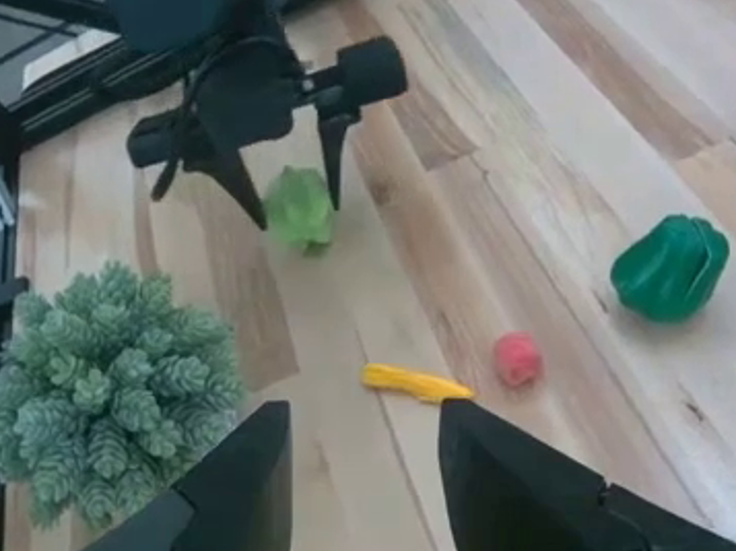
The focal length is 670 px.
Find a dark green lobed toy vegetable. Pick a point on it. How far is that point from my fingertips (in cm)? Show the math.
Where the fingertips would meet: pixel (369, 425), depth ≈ 10.9 cm
Dark green lobed toy vegetable: pixel (668, 265), depth ≈ 33.4 cm
Ahead = object depth − fingertip depth = 33.4 − 10.9 = 22.5 cm
Right of the fingertips ≈ 17.2 cm
Down from the fingertips ≈ -4.1 cm
Total distance = √(ahead² + right² + down²) = √(22.5² + 17.2² + (-4.1)²) = 28.6 cm
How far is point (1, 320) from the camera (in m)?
0.577
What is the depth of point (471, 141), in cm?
48.8
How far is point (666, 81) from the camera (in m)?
0.451
